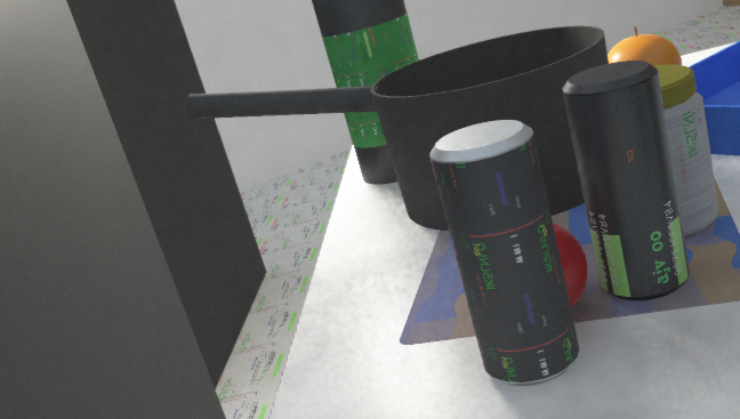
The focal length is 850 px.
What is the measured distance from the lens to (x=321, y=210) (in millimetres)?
2893

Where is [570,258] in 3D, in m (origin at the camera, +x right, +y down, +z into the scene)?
(0.115, 0.028, 0.483)

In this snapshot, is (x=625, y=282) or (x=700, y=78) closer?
(x=625, y=282)

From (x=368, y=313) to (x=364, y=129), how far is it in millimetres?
302

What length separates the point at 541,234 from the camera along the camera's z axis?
1.383 feet

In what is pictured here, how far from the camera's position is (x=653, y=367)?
43.1cm

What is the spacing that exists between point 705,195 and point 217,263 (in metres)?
1.640

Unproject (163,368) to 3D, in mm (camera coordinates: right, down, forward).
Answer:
(-263, 203, 1091)

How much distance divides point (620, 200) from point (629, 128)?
42 mm

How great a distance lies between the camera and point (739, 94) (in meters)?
0.813

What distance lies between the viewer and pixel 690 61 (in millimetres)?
996

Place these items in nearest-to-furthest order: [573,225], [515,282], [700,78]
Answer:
1. [515,282]
2. [573,225]
3. [700,78]

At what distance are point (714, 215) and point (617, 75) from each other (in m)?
0.155

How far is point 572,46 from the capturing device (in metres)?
0.760

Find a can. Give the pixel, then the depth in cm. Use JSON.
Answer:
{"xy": [627, 178], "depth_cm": 46.8}

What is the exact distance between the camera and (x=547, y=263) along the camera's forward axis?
0.426 m

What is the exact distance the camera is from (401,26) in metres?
0.823

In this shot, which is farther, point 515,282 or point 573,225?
point 573,225
